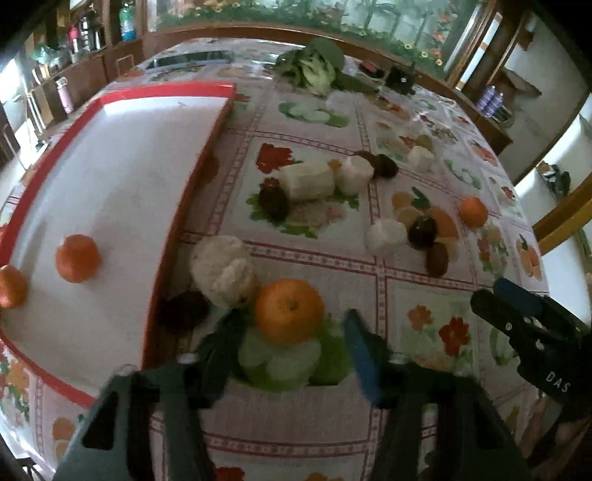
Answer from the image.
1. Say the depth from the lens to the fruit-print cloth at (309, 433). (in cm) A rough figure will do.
About 10 cm.
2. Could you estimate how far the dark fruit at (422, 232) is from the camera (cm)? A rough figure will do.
About 16 cm.
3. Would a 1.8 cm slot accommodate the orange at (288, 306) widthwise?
No.
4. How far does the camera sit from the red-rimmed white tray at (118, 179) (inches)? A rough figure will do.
About 6 in.
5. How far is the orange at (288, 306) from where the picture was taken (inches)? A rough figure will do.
About 4 in.
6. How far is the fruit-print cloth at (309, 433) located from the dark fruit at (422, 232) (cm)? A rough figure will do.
About 16 cm.
